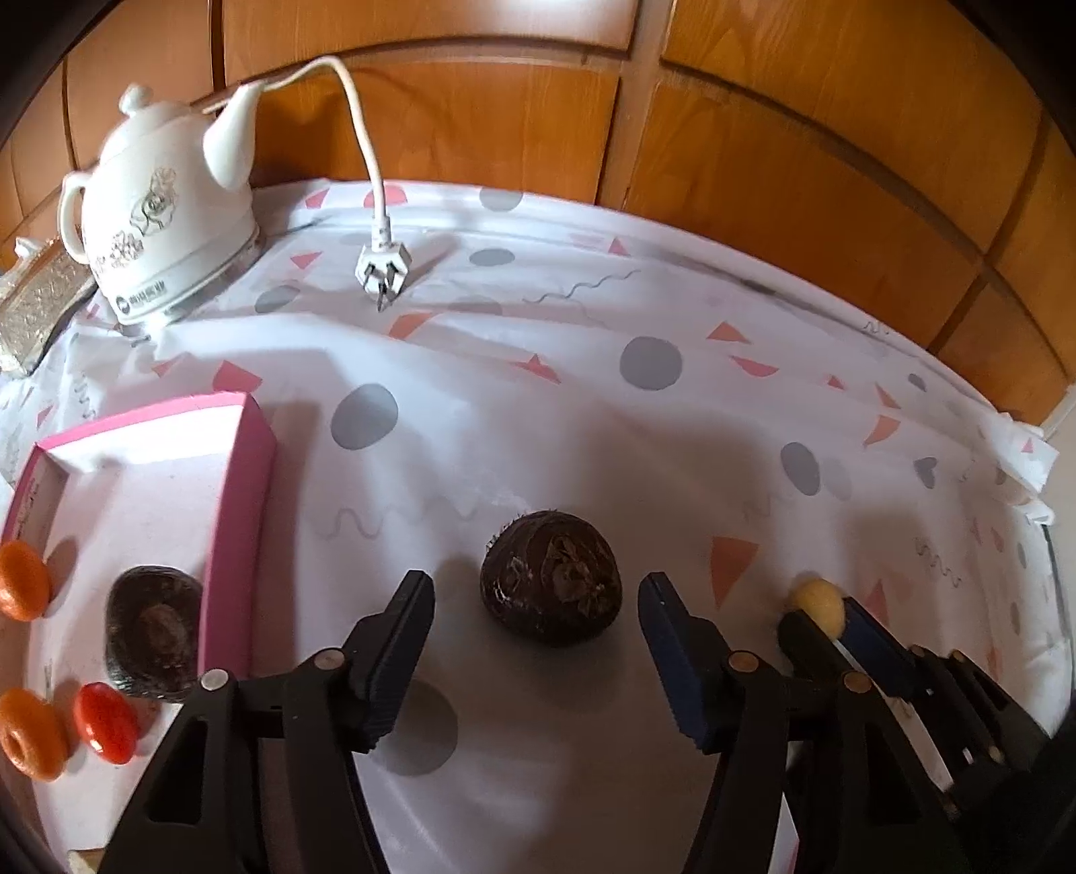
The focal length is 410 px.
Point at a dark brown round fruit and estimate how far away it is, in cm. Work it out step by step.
Position in the image: (550, 580)
Edge pixels: (485, 557), (622, 600)
Size in pixels = √((622 - 485)² + (600 - 557)²) = 144 px
Actual size ≈ 4.5 cm
Depth = focal length · actual size / size in pixels = 410 · 4.5 / 144 = 12.8 cm
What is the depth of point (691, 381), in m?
0.192
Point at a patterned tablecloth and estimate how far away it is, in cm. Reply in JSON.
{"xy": [606, 417], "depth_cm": 18.2}
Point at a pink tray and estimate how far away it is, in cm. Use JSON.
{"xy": [239, 511], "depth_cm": 11.2}
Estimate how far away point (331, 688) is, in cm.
6.7
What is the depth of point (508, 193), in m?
0.247
